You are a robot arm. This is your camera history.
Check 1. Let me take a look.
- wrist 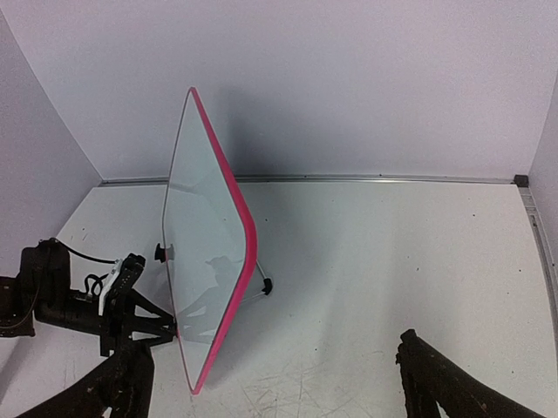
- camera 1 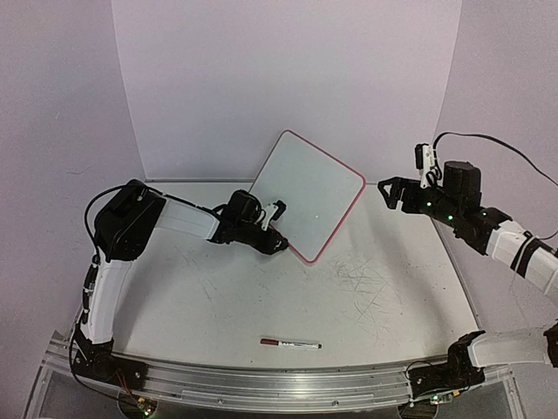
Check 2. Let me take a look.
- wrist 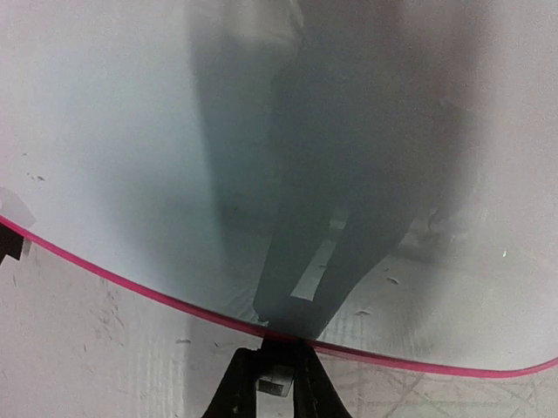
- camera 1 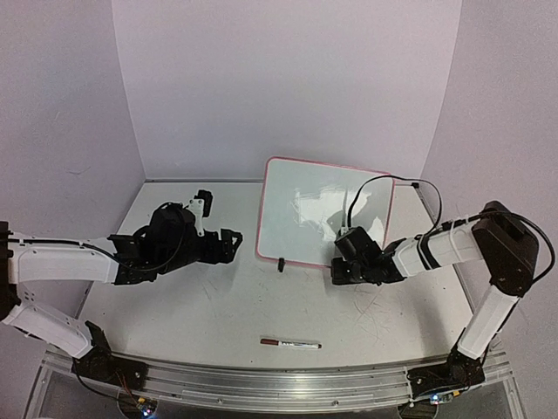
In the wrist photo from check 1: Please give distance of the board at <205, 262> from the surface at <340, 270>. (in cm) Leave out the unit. 22.8
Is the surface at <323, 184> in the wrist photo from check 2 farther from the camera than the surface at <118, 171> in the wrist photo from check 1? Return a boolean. False
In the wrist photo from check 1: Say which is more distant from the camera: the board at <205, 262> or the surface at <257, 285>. surface at <257, 285>
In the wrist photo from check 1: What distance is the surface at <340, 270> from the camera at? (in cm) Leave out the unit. 42.5
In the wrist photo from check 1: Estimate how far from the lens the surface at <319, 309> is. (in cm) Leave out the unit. 39.3
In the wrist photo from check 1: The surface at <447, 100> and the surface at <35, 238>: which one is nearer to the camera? surface at <447, 100>
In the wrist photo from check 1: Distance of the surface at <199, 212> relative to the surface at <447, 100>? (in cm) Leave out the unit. 41.4
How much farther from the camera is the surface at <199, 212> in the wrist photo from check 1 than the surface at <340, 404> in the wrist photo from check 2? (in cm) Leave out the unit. 23.5
